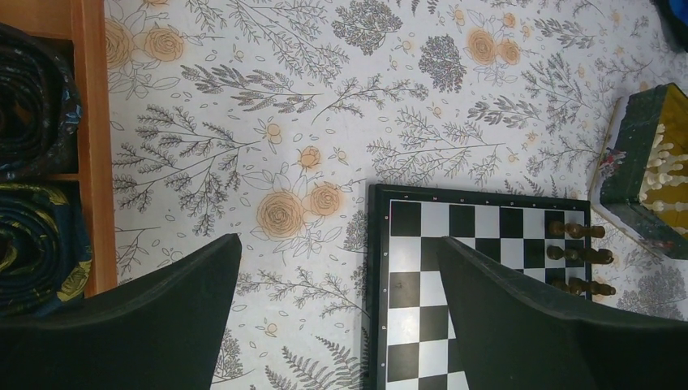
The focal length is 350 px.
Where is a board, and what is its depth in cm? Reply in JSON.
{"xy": [497, 223], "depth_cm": 35.5}
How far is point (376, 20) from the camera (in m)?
0.336
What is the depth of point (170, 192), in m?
0.262
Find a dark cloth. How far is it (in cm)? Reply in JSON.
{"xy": [39, 95], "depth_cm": 20.5}
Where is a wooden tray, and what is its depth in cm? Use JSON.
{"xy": [61, 22], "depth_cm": 24.0}
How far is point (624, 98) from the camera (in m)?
0.458
